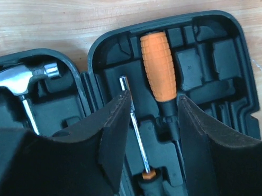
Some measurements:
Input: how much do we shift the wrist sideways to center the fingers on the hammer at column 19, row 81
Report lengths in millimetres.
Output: Left: 113 millimetres.
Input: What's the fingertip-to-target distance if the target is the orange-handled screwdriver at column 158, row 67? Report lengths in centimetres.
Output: 4.1 centimetres.
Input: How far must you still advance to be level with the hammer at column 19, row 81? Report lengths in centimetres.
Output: 2.0 centimetres.
